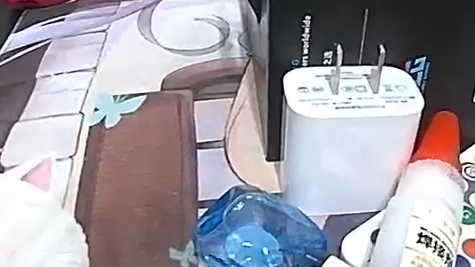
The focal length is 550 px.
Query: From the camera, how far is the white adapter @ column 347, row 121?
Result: 156 mm
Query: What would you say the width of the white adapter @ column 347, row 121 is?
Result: 41 mm
